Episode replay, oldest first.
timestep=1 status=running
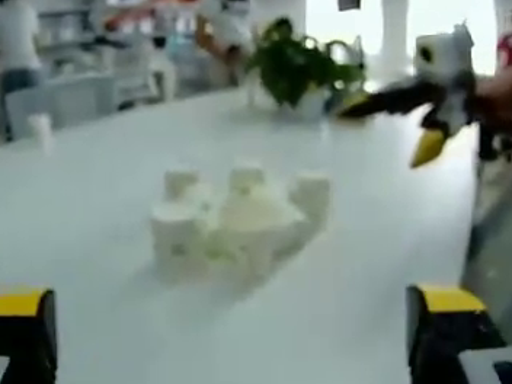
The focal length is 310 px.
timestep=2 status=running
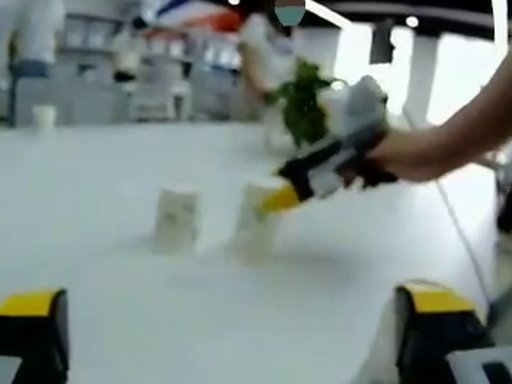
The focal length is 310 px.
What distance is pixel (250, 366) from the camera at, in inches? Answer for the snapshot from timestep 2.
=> 9.7 in
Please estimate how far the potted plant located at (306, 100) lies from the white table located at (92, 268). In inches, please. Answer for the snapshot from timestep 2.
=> 28.5 in
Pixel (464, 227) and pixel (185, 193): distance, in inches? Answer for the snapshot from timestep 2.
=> 25.6 in
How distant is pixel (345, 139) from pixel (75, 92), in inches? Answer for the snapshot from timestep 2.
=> 39.7 in
